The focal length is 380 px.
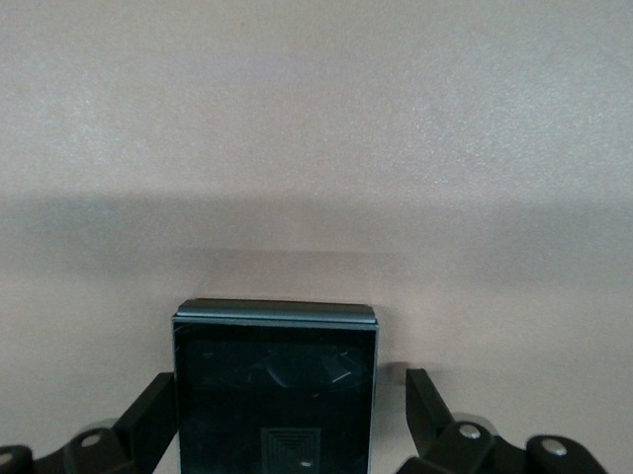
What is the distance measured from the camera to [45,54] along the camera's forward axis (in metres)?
0.134

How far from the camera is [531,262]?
0.141 m

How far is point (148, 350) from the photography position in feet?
0.491

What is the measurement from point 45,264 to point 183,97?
8.3cm

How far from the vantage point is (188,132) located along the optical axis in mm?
136

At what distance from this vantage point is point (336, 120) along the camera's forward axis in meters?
0.135

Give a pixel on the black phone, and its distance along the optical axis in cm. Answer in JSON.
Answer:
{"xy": [274, 385], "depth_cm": 13.4}

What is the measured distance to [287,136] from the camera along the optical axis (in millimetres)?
136

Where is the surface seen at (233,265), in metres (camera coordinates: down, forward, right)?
(0.010, 0.144, -0.032)

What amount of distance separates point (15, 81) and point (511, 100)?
0.576 feet

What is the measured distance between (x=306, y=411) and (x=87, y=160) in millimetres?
120

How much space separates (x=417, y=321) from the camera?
0.477 ft

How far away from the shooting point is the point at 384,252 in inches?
5.57

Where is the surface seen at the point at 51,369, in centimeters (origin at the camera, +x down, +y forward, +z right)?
(5.3, 15.2, -10.7)

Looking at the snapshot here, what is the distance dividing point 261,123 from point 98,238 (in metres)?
0.075
